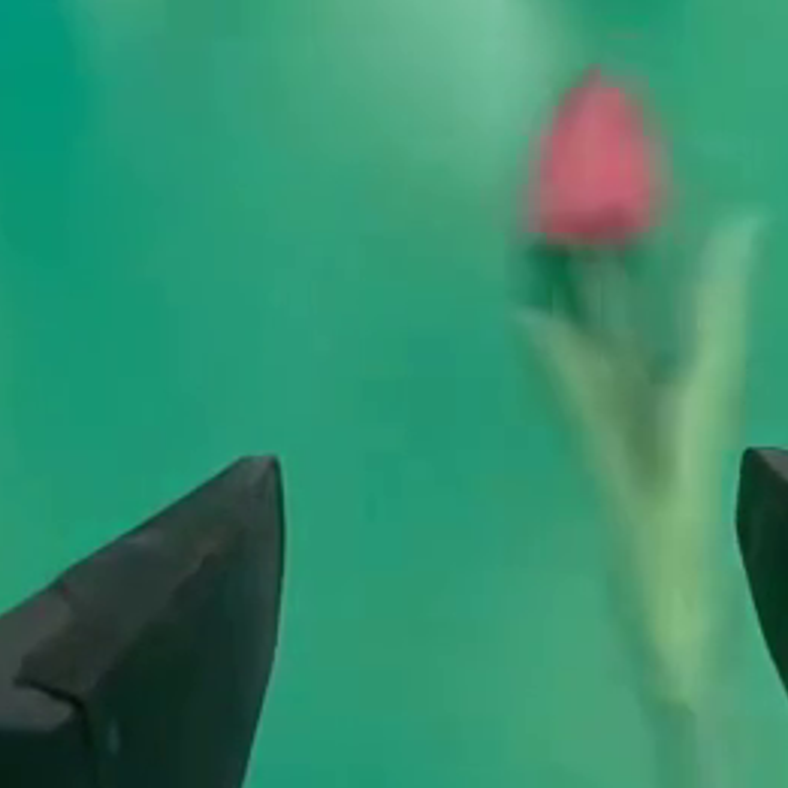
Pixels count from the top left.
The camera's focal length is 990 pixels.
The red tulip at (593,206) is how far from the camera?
Approx. 27.3 centimetres.
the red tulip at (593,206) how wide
Approx. 3.4 centimetres.
